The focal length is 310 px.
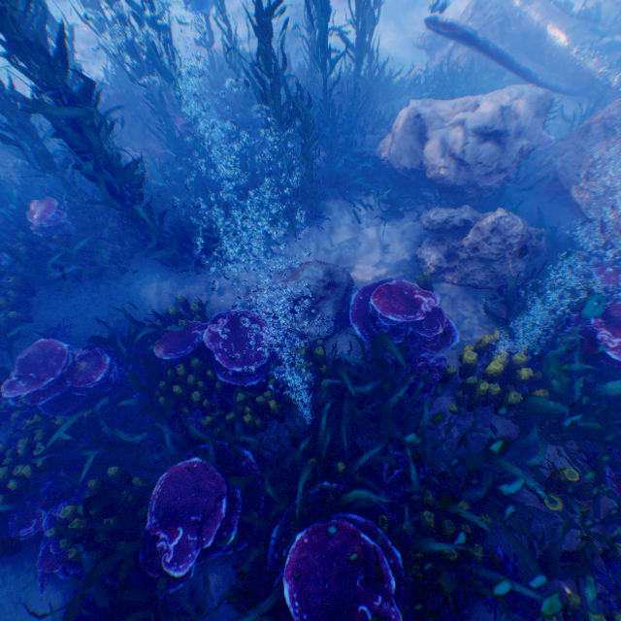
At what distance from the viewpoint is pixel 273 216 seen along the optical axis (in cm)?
715

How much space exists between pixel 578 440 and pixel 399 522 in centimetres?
237

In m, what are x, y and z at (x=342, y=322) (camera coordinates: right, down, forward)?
(0.61, 0.23, 5.98)

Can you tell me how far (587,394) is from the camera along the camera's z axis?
13.9ft

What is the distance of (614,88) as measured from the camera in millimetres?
8945

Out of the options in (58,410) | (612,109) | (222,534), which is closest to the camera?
(222,534)

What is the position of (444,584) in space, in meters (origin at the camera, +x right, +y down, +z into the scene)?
(1.27, 2.59, 2.94)

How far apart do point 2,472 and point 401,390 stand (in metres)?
5.48

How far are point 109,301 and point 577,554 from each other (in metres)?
8.27

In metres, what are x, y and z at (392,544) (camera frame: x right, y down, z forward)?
(0.85, 2.42, 3.21)

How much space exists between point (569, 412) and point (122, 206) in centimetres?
775

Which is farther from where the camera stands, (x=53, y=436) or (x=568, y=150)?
(x=568, y=150)

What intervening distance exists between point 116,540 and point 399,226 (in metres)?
7.86

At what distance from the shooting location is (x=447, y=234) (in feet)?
21.0

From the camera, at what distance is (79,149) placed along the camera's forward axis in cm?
490

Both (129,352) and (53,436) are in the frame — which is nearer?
(53,436)

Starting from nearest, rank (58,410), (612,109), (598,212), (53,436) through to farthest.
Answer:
(53,436), (58,410), (598,212), (612,109)

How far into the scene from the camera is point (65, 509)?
3807mm

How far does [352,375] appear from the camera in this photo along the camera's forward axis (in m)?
5.25

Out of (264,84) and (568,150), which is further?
(568,150)

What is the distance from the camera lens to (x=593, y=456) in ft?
12.6

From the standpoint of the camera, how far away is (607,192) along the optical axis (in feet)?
18.9

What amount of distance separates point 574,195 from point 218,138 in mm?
8509
